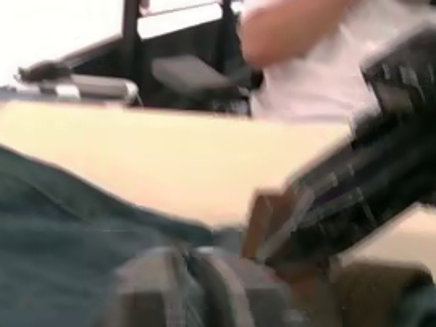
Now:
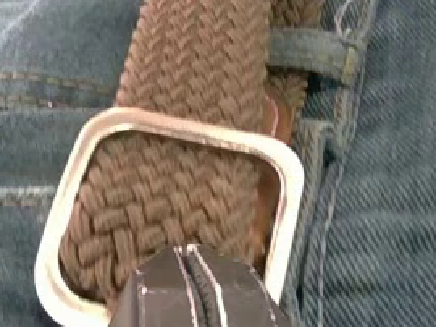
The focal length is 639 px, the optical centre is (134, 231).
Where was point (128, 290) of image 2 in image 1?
out of view
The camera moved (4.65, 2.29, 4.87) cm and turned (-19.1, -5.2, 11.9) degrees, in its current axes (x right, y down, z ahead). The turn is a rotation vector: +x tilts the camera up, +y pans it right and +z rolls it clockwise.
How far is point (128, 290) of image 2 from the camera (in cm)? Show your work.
Same point in image 1: out of view, so can't triangulate
Depth ≈ 7.9 cm
